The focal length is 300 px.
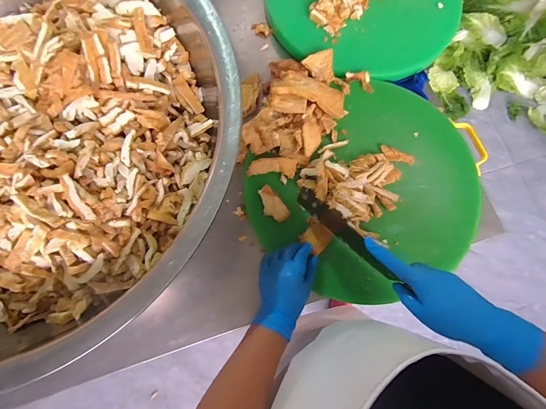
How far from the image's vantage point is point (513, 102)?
1585 millimetres

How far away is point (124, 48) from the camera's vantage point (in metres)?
0.46

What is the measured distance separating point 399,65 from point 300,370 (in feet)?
1.89

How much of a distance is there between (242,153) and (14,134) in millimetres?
340

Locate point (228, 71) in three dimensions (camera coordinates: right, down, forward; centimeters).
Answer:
(-5.9, -17.8, 39.8)

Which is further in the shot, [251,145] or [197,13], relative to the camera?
[251,145]

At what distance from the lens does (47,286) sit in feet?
1.39

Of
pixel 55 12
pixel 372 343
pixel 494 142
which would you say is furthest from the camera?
pixel 494 142

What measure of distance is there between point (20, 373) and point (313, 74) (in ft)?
1.98

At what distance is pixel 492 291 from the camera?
1.41 meters

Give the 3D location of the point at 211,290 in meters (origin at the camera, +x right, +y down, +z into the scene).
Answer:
(-0.106, 0.148, 0.508)

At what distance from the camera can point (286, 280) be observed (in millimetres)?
424

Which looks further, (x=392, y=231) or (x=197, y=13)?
(x=392, y=231)

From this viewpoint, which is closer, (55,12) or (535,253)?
(55,12)

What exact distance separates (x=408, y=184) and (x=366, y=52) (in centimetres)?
27.8

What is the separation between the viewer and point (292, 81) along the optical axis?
52.4 cm

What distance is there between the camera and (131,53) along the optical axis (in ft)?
1.54

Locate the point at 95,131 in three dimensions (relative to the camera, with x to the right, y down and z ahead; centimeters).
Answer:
(-27.2, -11.3, 45.8)

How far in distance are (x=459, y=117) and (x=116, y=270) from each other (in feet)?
5.82

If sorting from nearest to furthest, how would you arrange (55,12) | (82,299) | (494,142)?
(82,299) → (55,12) → (494,142)

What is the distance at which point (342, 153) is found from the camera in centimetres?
56.0

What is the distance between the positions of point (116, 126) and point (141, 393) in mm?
1235

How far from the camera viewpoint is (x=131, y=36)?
471mm
